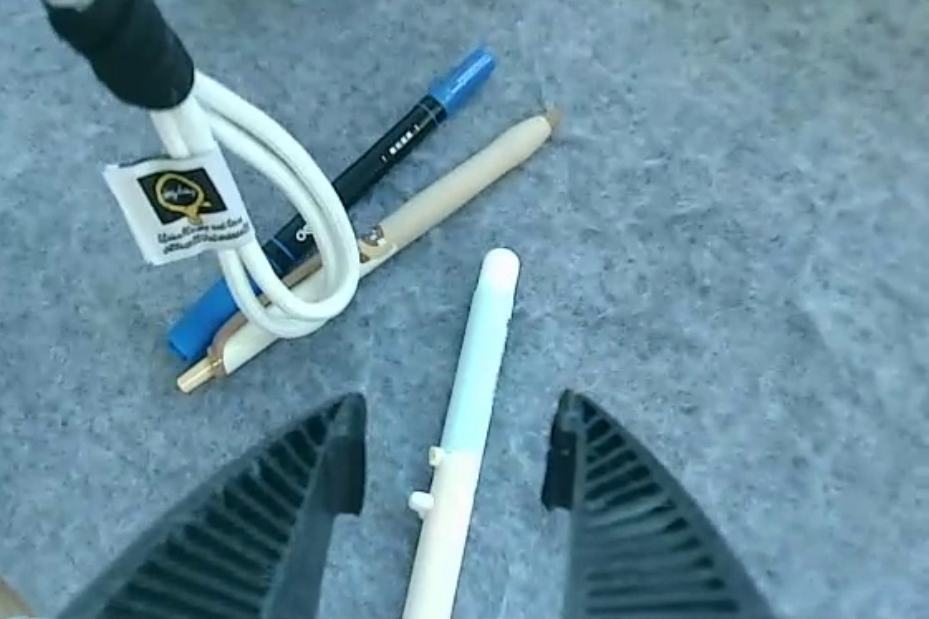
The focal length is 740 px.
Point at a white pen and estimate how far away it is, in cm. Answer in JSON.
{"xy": [484, 340], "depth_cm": 21.0}
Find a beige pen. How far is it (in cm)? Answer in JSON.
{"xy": [467, 174], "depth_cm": 23.1}
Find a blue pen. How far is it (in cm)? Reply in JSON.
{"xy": [399, 141], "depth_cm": 24.0}
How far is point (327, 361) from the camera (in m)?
0.222
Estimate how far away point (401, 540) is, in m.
0.200
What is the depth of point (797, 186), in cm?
22.4
